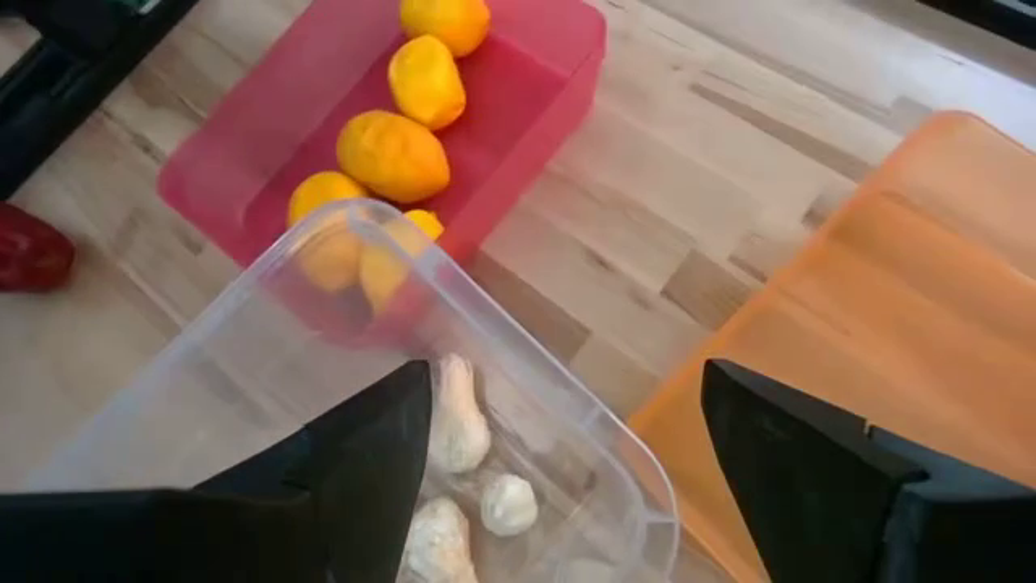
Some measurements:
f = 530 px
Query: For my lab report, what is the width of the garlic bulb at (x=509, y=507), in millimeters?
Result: The garlic bulb at (x=509, y=507) has a width of 31 mm.
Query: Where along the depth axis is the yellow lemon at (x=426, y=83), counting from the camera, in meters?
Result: Along the camera's viewing axis, the yellow lemon at (x=426, y=83) is 0.346 m out.
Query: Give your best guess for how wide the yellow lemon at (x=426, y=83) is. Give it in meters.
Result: The real-world width of the yellow lemon at (x=426, y=83) is close to 0.047 m.
